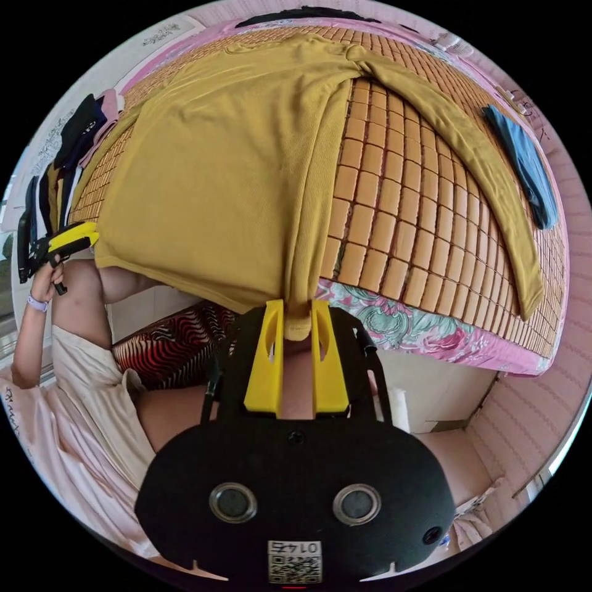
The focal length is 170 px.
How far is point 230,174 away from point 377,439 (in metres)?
0.25

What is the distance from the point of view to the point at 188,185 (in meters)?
0.17

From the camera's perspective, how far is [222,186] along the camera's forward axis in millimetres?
165

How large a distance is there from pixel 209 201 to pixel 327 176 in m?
0.14

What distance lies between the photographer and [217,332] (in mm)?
468

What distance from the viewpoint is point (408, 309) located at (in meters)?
0.17

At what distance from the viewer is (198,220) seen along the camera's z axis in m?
0.18

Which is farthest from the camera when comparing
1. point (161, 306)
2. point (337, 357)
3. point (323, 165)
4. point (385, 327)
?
point (161, 306)

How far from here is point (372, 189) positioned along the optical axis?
15.1 centimetres

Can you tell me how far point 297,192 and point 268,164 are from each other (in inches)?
2.20

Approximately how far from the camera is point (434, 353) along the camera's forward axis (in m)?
0.21

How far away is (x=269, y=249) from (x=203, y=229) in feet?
0.29

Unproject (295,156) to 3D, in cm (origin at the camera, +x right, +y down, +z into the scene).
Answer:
(-0.1, -15.6, 14.7)

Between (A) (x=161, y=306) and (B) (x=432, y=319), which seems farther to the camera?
(A) (x=161, y=306)

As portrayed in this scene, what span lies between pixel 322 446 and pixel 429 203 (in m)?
0.24

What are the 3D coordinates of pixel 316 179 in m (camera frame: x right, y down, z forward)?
(0.019, -0.122, 0.147)

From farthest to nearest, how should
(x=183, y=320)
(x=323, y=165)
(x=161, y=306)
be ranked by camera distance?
(x=161, y=306) → (x=183, y=320) → (x=323, y=165)

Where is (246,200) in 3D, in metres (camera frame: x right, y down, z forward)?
(-0.055, -0.111, 0.166)

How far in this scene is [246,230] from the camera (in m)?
0.17

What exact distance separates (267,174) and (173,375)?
39.1 cm

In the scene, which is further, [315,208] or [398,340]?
[398,340]

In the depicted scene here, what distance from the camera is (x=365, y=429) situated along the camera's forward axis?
0.147 ft
